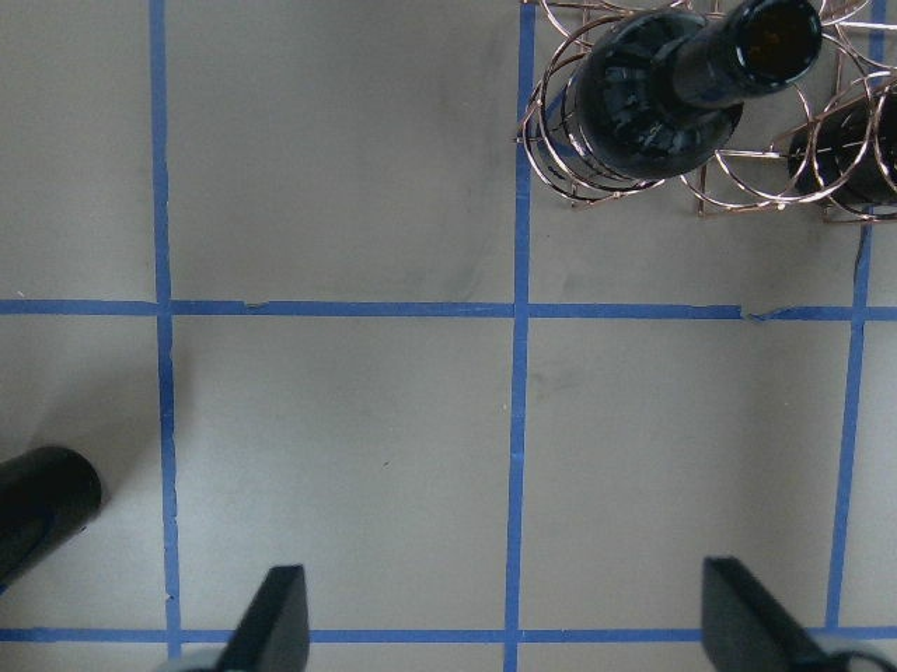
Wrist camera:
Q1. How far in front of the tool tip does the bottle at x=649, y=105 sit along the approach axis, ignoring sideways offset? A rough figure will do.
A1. 4 inches

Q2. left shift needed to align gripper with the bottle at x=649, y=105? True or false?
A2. false

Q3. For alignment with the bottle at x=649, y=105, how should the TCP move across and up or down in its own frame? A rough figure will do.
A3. right: 3 inches and up: 6 inches

